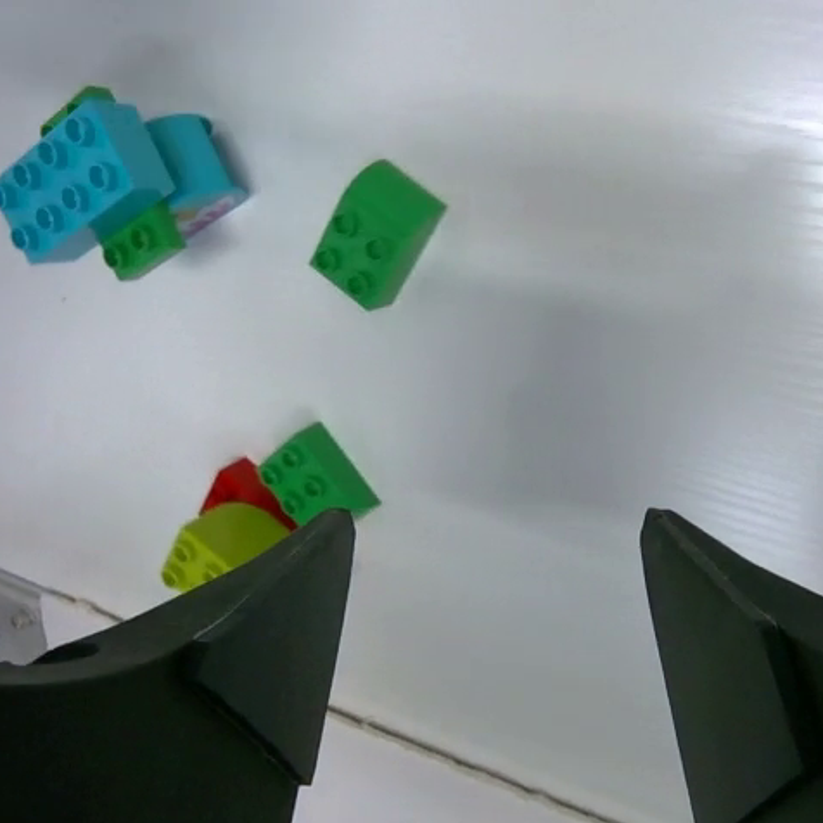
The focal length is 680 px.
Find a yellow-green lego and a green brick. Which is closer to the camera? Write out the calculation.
Yellow-green lego: at (222, 540), depth ≈ 28.5 cm
Green brick: at (382, 223), depth ≈ 24.8 cm
Compare the depths: 24.8 < 28.5
Answer: green brick
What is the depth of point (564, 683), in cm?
30.6
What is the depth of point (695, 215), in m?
0.231
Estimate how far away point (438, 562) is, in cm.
31.1
